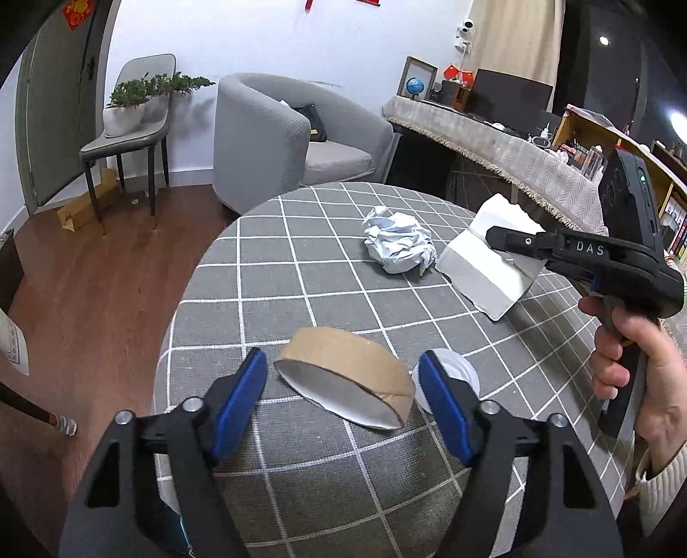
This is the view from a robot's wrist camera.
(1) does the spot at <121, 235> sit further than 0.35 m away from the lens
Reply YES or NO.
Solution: YES
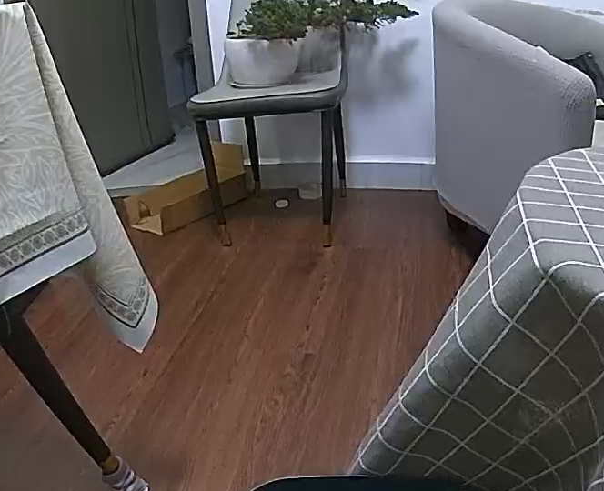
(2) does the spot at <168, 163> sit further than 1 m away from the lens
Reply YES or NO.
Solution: YES
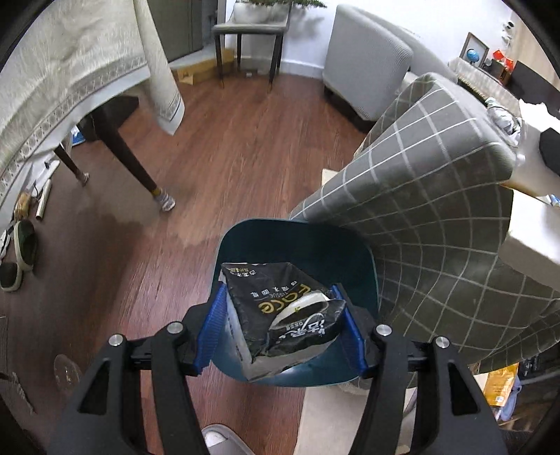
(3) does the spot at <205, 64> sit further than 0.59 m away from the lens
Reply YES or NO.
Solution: YES
